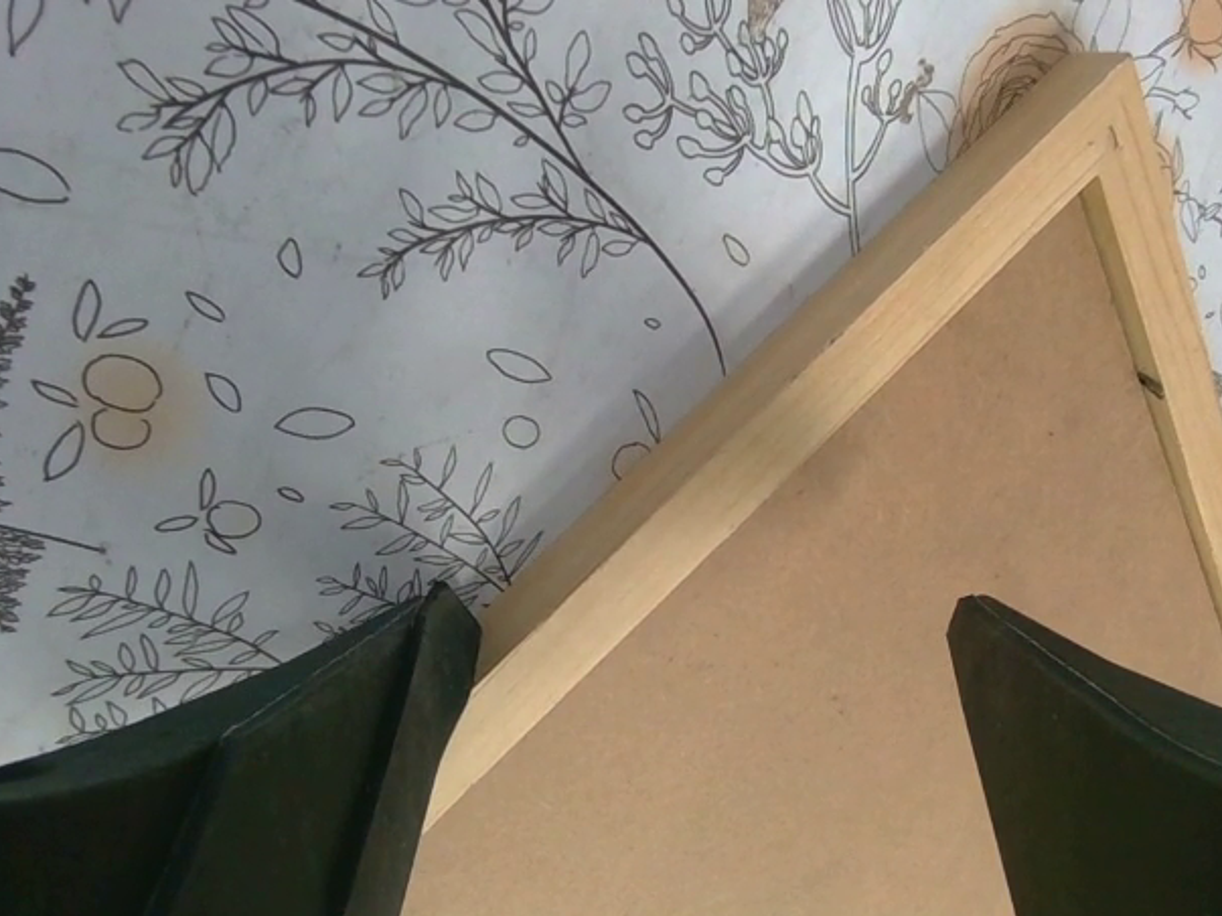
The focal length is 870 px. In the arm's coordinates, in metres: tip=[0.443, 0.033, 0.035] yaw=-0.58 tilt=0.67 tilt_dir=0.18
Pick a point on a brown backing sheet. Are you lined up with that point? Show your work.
Brown backing sheet: pixel (726, 821)
Where the gripper would land if lowered straight down: (675, 579)
Error right in the picture ≈ 0.015 m
Error up in the picture ≈ -0.072 m
Picture right, in the arm's axes = (cos(yaw), sin(yaw)) = (cos(-0.58), sin(-0.58)) = (0.836, -0.548)
Picture up, in the arm's axes = (-sin(yaw), cos(yaw)) = (0.548, 0.836)
Move = error right × picture right + error up × picture up = 0.015 × (0.836, -0.548) + (-0.072) × (0.548, 0.836) = (-0.027, -0.068) m
Target = tip + move = (0.443, 0.033) + (-0.027, -0.068) = (0.416, -0.035) m
Distance to move = √((-0.027)² + (-0.068)²) = 0.073 m
Lined up (within 0.02 m)? 0.073 ≥ 0.02, so no
